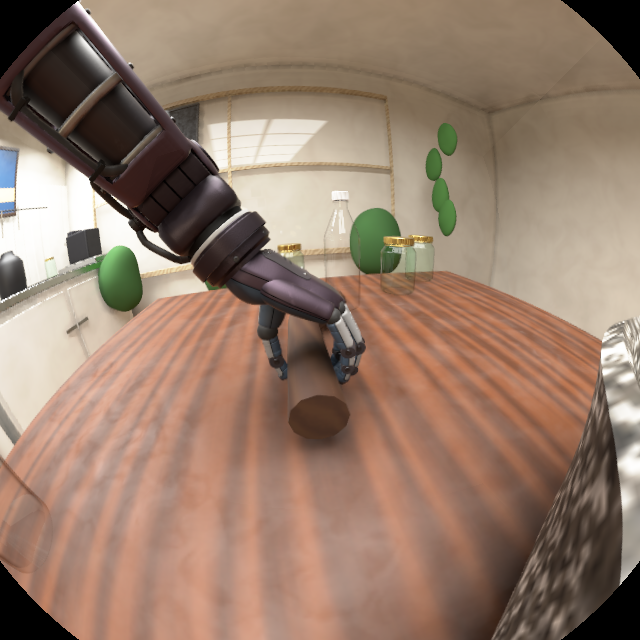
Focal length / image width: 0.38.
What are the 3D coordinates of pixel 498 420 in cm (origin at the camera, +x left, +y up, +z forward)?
(-17.0, -9.5, 17.2)

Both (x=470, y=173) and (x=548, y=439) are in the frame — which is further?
(x=470, y=173)

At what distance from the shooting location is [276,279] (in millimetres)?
159

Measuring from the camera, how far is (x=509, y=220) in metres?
2.217

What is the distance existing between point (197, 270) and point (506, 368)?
35.0 centimetres

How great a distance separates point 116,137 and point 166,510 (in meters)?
0.237

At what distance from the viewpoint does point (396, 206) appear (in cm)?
217.6

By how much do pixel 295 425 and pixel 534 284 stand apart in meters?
3.206

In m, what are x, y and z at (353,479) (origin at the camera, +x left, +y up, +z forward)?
(-0.024, -0.114, 0.145)

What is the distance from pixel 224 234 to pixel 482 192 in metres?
3.373

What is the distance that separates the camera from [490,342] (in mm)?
306

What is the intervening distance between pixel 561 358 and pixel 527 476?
25.2 centimetres

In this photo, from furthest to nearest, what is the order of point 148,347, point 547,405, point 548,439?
point 148,347 > point 547,405 > point 548,439

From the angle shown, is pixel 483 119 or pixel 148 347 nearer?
pixel 148 347

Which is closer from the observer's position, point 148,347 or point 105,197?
point 105,197

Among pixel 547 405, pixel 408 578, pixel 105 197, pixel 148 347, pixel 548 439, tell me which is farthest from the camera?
pixel 148 347

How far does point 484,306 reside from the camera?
44.7 cm

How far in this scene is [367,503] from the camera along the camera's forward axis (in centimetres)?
12.6

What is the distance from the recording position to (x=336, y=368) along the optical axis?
0.225m

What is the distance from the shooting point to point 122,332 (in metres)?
0.402

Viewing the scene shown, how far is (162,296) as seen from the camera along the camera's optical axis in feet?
6.715

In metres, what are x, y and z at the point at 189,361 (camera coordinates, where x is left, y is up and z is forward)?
(0.182, -0.058, 0.301)

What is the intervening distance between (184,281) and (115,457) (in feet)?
7.432
